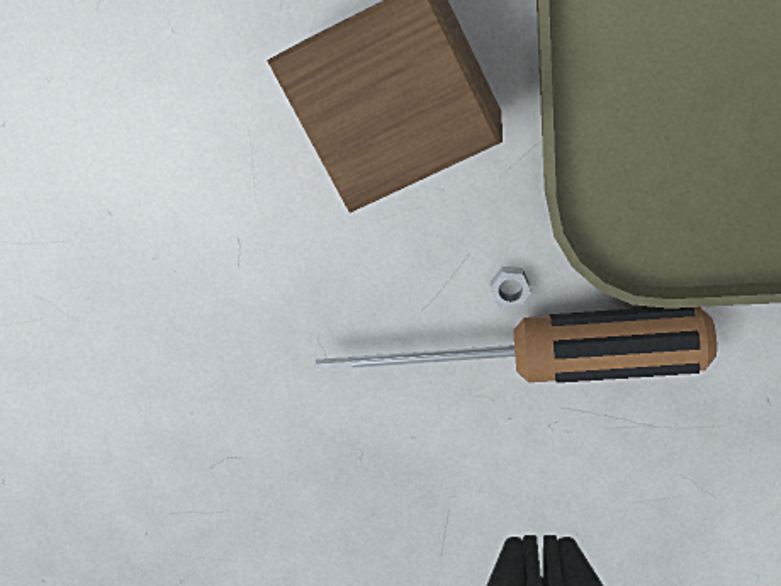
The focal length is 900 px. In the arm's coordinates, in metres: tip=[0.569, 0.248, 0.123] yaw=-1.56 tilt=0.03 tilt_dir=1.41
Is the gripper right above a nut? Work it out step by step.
Nut: pixel (510, 298)
Spot straight below the gripper: (518, 281)
Offset right in the picture: about -0.002 m
Offset up in the picture: about -0.006 m
Picture right, in the arm's axes = (cos(yaw), sin(yaw)) = (cos(-1.56), sin(-1.56)) = (0.011, -1.000)
Picture up, in the arm's axes = (-sin(yaw), cos(yaw)) = (1.000, 0.011)
Move = offset right * picture right + offset up * picture up = -0.002 * (0.011, -1.000) + (-0.006) * (1.000, 0.011) = (-0.006, 0.002) m
Goal = tip + move = (0.569, 0.248) + (-0.006, 0.002) = (0.563, 0.250) m
Length of the move = sqrt((-0.006)^2 + 0.002^2) = 0.006 m
Lined up (within 0.02 m)? 0.006 < 0.02, so yes
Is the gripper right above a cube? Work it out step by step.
Cube: pixel (391, 94)
Spot straight below the gripper: (518, 281)
Offset right in the picture: about -0.029 m
Offset up in the picture: about 0.055 m
Picture right, in the arm's axes = (cos(yaw), sin(yaw)) = (cos(-1.56), sin(-1.56)) = (0.011, -1.000)
Picture up, in the arm's axes = (-sin(yaw), cos(yaw)) = (1.000, 0.011)
Move = offset right * picture right + offset up * picture up = -0.029 * (0.011, -1.000) + 0.055 * (1.000, 0.011) = (0.055, 0.030) m
Goal = tip + move = (0.569, 0.248) + (0.055, 0.030) = (0.624, 0.278) m
Length of the move = sqrt(0.055^2 + 0.030^2) = 0.063 m
Lined up (within 0.02 m)? 0.063 >= 0.02, so no
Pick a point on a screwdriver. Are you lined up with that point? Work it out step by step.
Screwdriver: pixel (584, 347)
Spot straight below the gripper: (518, 281)
Offset right in the picture: about 0.017 m
Offset up in the picture: about -0.013 m
Picture right, in the arm's axes = (cos(yaw), sin(yaw)) = (cos(-1.56), sin(-1.56)) = (0.011, -1.000)
Picture up, in the arm's axes = (-sin(yaw), cos(yaw)) = (1.000, 0.011)
Move = offset right * picture right + offset up * picture up = 0.017 * (0.011, -1.000) + (-0.013) * (1.000, 0.011) = (-0.013, -0.017) m
Goal = tip + move = (0.569, 0.248) + (-0.013, -0.017) = (0.556, 0.231) m
Length of the move = sqrt((-0.013)^2 + (-0.017)^2) = 0.021 m
Lined up (within 0.02 m)? 0.021 >= 0.02, so no
